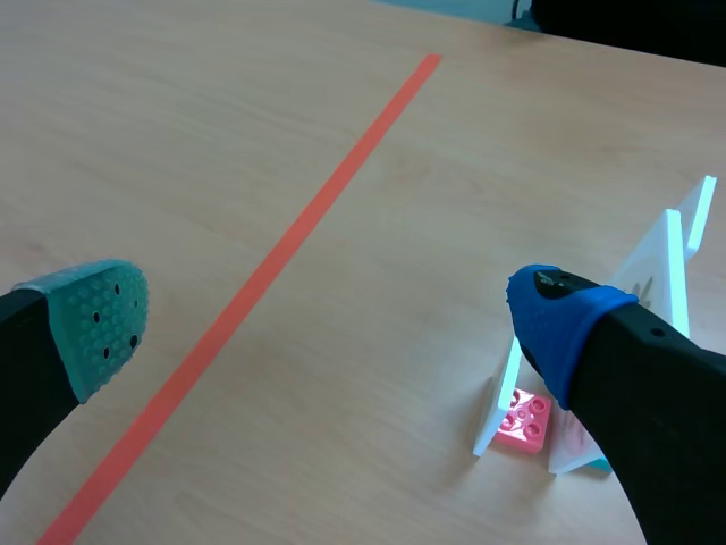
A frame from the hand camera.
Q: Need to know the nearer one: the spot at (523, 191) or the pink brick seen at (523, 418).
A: The pink brick seen at (523, 418).
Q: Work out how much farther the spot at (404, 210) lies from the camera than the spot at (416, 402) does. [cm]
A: 9.8 centimetres.
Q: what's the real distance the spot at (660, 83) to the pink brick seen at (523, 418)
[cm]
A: 42.8 centimetres.
